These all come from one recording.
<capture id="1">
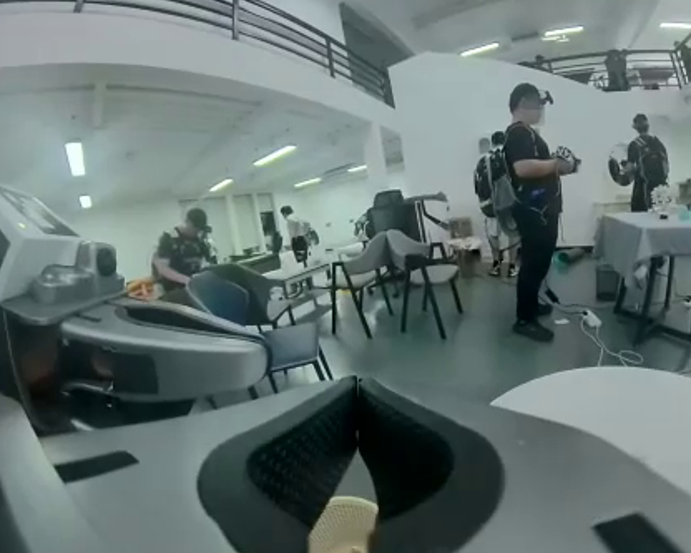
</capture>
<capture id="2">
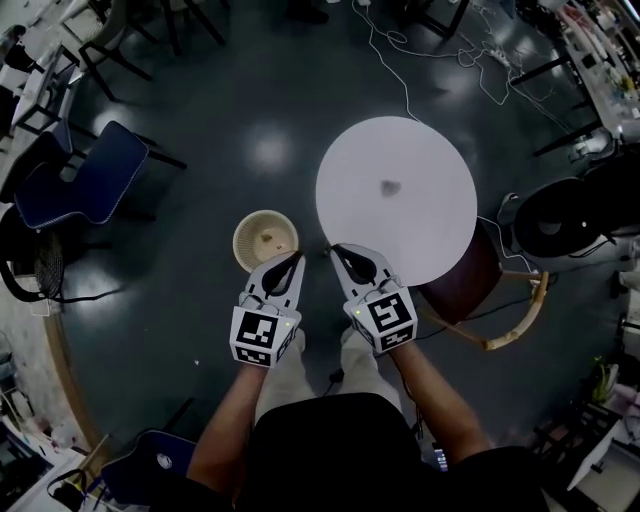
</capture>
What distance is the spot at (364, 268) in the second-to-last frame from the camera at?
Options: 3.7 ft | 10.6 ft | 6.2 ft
6.2 ft
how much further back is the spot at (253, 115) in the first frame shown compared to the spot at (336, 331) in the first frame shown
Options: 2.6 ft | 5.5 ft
2.6 ft
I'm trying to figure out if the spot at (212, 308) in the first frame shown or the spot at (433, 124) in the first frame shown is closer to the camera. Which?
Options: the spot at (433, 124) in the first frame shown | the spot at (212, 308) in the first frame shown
the spot at (212, 308) in the first frame shown
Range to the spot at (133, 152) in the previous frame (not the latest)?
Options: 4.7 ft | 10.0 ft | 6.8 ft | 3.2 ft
10.0 ft
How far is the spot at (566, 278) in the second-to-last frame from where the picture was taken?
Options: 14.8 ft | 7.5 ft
7.5 ft
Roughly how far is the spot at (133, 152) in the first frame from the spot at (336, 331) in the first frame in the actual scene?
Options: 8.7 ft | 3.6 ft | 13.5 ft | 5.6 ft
13.5 ft
